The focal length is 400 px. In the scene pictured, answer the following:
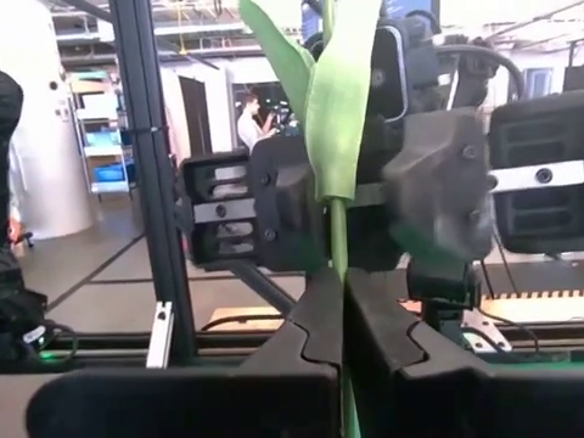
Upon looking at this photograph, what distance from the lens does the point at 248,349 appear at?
1.873 ft

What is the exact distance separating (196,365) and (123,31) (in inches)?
16.86

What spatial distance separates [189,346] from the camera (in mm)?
543

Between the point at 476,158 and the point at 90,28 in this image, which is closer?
the point at 476,158

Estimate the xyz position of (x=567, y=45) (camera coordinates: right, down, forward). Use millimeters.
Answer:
(3040, -1912, 4216)

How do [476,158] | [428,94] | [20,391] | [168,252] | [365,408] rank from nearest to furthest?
[365,408], [476,158], [428,94], [168,252], [20,391]

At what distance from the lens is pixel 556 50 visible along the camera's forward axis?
427.1 cm

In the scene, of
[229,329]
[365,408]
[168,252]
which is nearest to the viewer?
[365,408]

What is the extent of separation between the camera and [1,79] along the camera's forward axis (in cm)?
50.2

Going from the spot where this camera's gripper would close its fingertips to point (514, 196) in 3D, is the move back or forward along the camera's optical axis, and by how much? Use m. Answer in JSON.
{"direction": "forward", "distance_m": 0.060}

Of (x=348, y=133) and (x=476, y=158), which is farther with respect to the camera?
(x=476, y=158)

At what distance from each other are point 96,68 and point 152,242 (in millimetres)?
4794

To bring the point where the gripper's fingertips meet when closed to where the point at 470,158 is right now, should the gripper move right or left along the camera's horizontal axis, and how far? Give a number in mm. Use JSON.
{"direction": "right", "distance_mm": 55}

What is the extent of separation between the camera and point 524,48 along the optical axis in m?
4.333

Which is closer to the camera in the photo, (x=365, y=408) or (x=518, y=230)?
(x=365, y=408)

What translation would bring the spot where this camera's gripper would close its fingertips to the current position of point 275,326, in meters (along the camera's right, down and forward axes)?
(-0.039, 0.149, 0.509)

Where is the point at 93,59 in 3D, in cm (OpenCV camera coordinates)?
(-221.1, -178.0, 443.7)

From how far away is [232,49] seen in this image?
15.503 feet

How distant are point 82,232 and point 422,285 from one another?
4.526 m

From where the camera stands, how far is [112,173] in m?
4.903

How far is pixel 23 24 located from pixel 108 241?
2.029m

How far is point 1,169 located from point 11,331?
22.8 cm

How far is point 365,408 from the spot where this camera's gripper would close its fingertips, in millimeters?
34

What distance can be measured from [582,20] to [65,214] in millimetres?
5868

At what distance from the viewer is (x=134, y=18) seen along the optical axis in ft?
1.423

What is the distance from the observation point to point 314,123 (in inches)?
4.26

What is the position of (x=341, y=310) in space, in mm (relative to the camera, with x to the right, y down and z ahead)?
(10, 18, 79)
